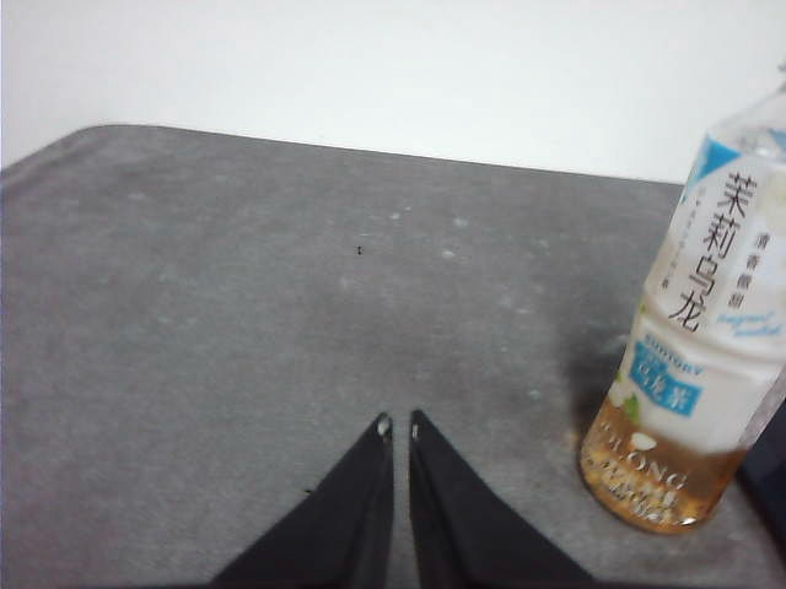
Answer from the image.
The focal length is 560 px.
Is the bottle at a distance of less than 0.097 metres from the tips of the gripper fingers? Answer yes or no.
no
